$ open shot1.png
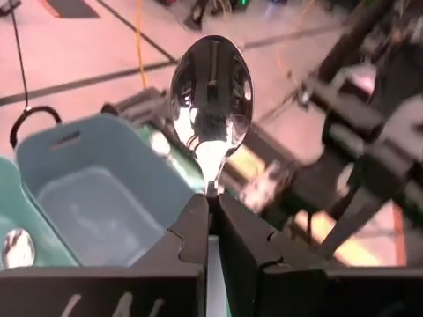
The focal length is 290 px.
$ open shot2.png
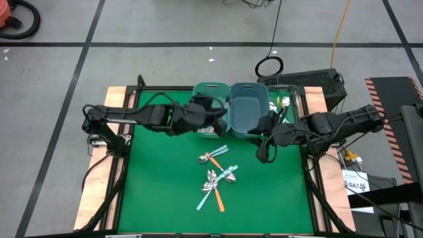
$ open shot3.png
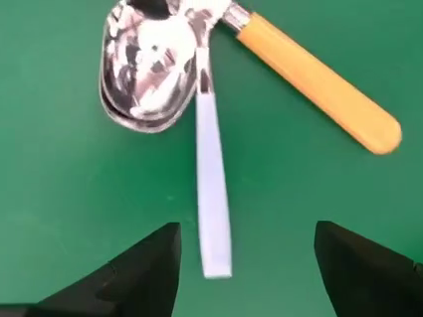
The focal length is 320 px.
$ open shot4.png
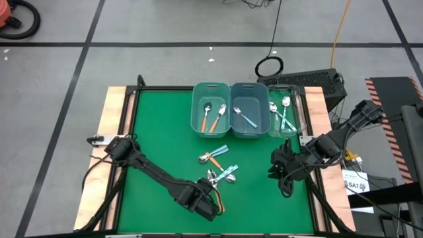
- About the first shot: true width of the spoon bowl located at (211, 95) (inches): 1.2
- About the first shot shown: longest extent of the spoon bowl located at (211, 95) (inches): 2.3
